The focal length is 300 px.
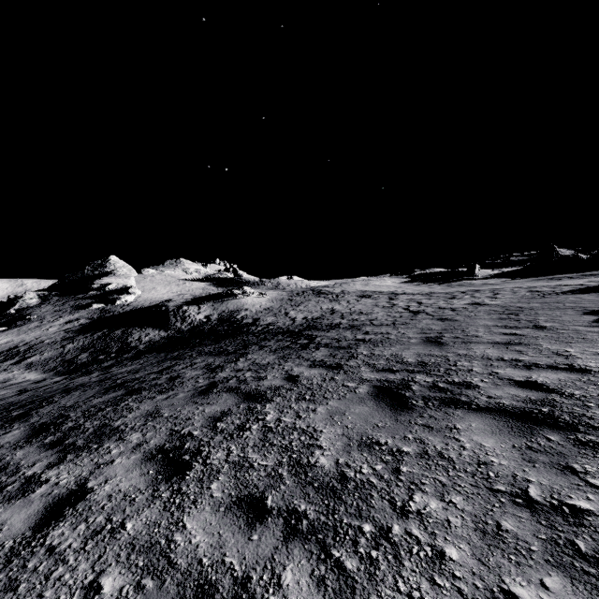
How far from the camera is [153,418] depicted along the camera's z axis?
518 cm

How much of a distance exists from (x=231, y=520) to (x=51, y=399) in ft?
31.1

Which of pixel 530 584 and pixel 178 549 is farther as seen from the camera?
pixel 178 549

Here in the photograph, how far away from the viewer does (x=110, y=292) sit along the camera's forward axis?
5853 cm

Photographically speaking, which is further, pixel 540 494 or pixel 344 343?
pixel 344 343

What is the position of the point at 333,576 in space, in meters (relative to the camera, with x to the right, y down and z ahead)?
(0.21, 1.67, 1.81)

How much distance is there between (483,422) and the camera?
11.2 feet

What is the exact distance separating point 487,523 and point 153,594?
2.21 metres

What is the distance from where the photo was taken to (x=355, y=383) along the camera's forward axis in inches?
216

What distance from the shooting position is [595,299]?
1230cm

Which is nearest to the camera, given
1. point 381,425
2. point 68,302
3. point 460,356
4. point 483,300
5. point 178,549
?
point 178,549

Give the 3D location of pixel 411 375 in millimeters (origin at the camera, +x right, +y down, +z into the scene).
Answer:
(2044, 1394, 5473)

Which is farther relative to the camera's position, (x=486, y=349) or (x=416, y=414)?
(x=486, y=349)

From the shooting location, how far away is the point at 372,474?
2.74m

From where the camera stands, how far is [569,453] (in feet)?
8.71

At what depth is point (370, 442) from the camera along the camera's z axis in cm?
333

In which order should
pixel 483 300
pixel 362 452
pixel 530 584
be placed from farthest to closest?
pixel 483 300, pixel 362 452, pixel 530 584

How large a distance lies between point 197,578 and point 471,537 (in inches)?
70.3

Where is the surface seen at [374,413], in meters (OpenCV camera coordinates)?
(1.02, 1.55, 4.07)

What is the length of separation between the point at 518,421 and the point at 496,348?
12.4 ft

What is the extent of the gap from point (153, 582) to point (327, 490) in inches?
53.9

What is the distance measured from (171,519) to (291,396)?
2909 millimetres

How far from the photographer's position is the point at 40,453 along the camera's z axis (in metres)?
4.46
